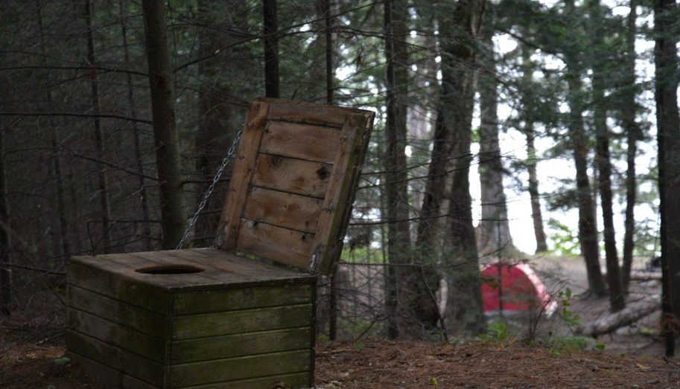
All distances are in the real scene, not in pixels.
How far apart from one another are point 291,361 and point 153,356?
849mm

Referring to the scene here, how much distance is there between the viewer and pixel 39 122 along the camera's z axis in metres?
9.26

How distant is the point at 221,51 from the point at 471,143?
19.0 feet

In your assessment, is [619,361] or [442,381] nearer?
[442,381]

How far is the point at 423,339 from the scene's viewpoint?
8.48 meters

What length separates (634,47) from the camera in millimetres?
14254

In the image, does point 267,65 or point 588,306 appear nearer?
point 267,65

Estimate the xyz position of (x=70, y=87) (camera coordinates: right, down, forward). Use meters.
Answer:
(-3.07, -1.22, 8.98)

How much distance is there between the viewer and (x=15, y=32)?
8.02 meters

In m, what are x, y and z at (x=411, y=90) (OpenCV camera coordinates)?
(0.85, -1.24, 9.39)

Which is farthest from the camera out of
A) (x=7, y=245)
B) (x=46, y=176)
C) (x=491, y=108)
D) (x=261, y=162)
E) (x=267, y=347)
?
(x=491, y=108)

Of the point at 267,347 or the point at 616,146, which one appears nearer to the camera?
the point at 267,347

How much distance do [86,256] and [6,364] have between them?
121 cm

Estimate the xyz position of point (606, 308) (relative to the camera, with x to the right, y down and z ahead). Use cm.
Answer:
(585, 250, 1730)

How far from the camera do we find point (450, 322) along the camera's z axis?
1354 centimetres

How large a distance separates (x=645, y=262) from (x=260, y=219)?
16.2 meters

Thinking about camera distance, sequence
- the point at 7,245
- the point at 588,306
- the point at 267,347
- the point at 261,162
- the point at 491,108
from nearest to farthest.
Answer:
the point at 267,347 → the point at 261,162 → the point at 7,245 → the point at 491,108 → the point at 588,306

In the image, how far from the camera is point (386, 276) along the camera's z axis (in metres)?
8.52

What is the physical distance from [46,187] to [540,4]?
8.87 meters

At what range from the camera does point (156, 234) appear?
25.4ft

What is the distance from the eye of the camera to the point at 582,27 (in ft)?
52.9

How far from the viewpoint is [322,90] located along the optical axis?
8.36m

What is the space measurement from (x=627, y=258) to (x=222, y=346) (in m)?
13.9
